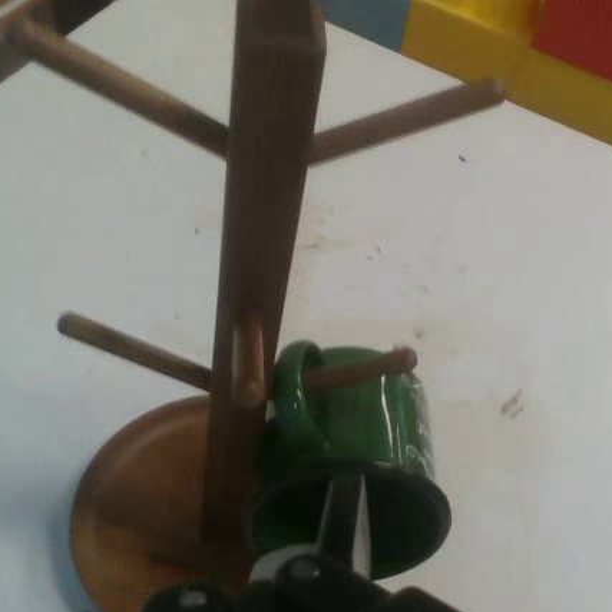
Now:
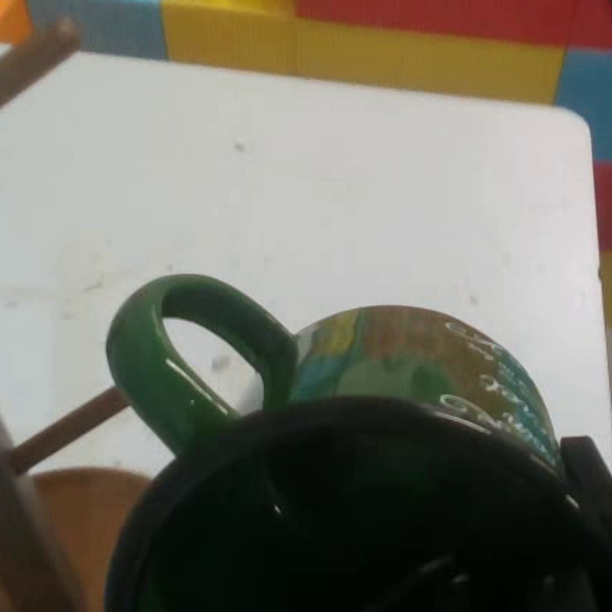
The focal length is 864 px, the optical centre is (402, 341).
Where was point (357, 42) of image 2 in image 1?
[578, 86]
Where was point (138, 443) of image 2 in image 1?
hidden
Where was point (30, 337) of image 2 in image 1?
hidden
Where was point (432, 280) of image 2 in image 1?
[603, 335]
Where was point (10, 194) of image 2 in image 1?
hidden
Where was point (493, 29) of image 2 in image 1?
out of view
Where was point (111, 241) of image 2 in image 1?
[332, 212]
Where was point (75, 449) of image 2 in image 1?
hidden
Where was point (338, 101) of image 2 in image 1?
[560, 143]
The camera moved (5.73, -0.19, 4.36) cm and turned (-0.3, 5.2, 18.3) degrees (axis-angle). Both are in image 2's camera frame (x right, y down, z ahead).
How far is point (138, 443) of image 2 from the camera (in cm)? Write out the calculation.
Same point in image 1: hidden, so can't triangulate
Depth ≈ 47.2 cm
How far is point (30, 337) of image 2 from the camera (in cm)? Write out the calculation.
Same point in image 1: hidden, so can't triangulate
Depth ≈ 51.2 cm
